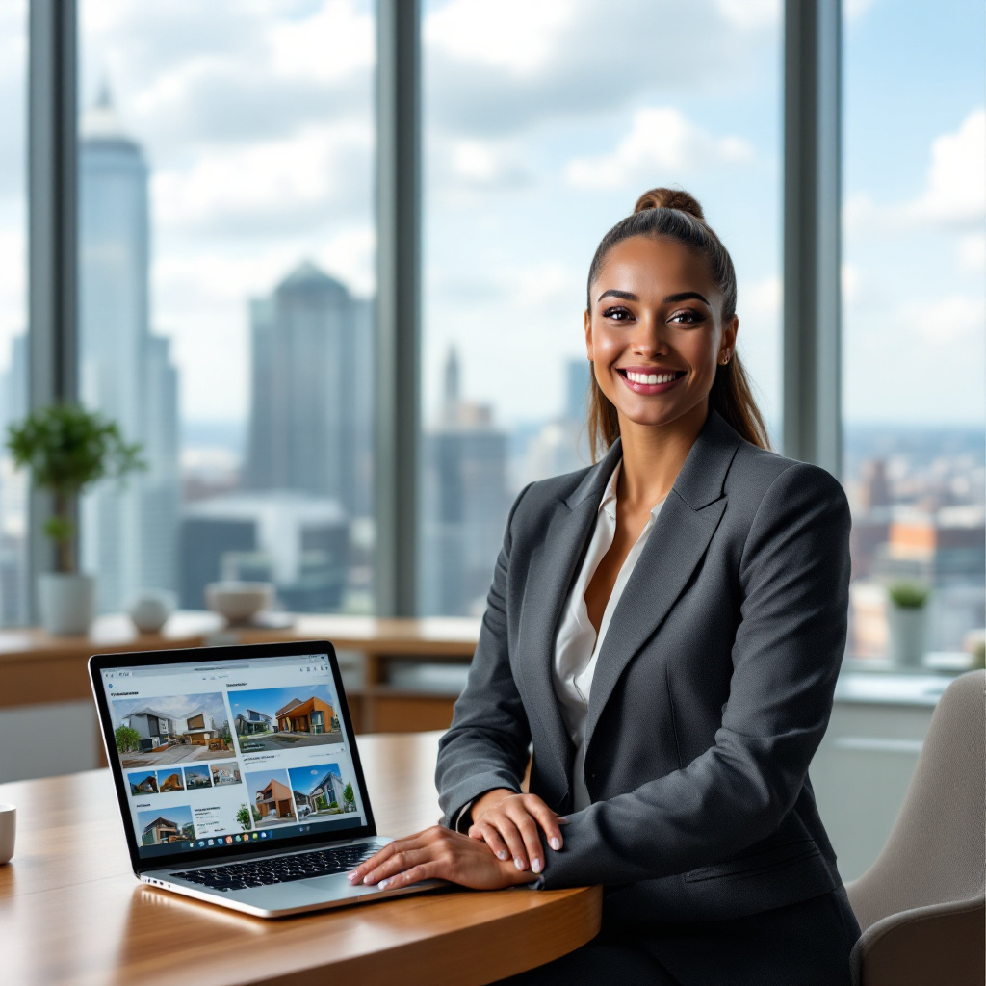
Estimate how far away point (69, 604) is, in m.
3.830
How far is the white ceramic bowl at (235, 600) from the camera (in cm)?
398.6
